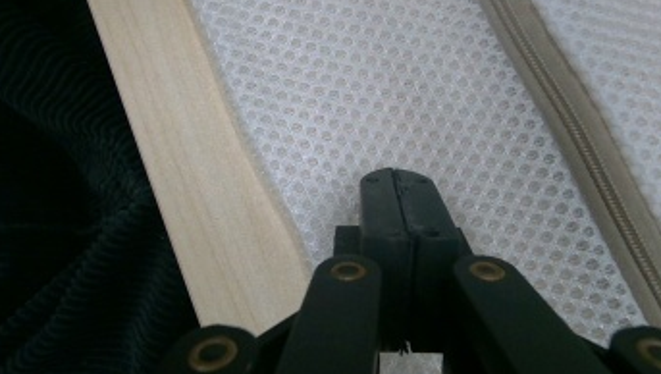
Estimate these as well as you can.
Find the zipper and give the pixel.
(579,141)
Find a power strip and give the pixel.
Power strip not found.
